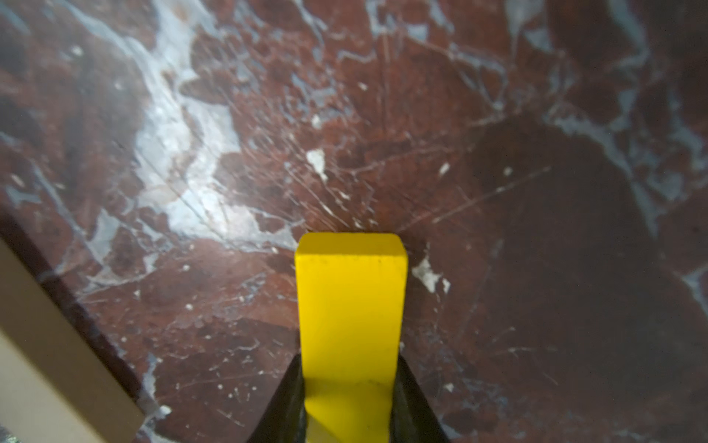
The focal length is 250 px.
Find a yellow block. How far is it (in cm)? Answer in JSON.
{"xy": [350, 268], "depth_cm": 6.6}
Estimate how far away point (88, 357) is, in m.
0.092
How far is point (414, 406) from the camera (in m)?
0.066
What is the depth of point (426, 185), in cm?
7.4
